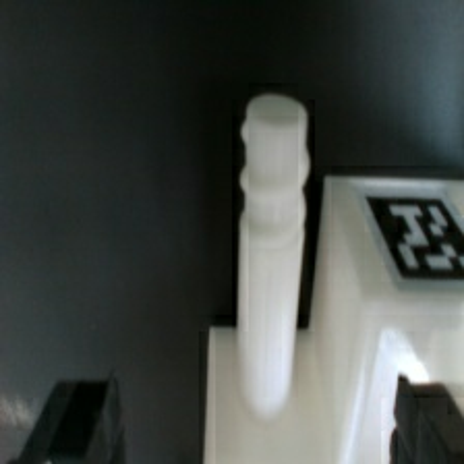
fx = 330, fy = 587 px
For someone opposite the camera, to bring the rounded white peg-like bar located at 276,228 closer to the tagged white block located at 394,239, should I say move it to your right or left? left
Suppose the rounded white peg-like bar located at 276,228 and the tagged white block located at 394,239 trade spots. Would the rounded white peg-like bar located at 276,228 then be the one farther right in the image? yes
